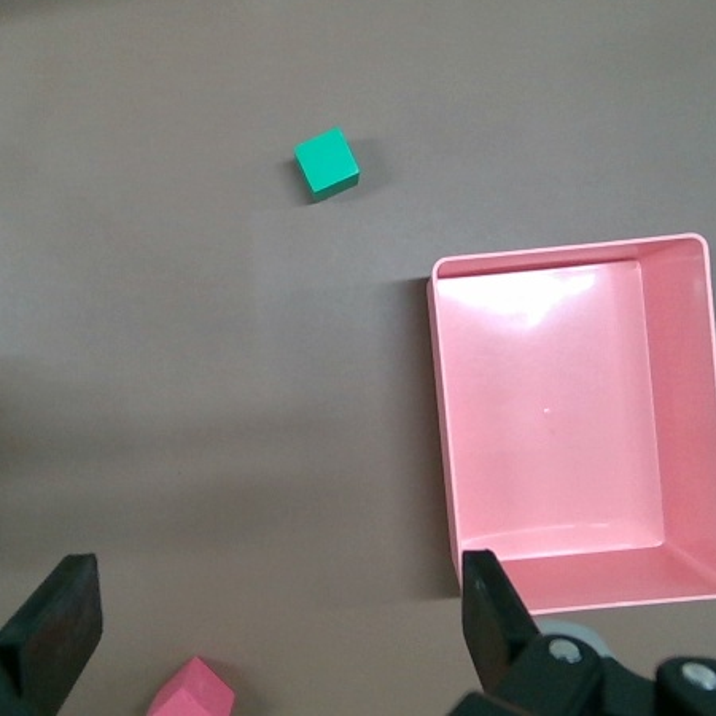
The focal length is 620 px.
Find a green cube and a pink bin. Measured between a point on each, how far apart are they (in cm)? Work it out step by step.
Green cube: at (326, 159), depth ≈ 59.5 cm
Pink bin: at (578, 350), depth ≈ 63.6 cm
Difference in the image plane ≈ 32.0 cm
Depth difference = 63.6 - 59.5 = 4.1 cm
Total distance = √(difference in the image plane² + depth difference²) = √(32.0² + 4.1²) = 32.3 cm
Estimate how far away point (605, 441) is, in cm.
63.6
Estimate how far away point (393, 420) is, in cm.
64.2
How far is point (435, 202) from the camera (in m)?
0.637
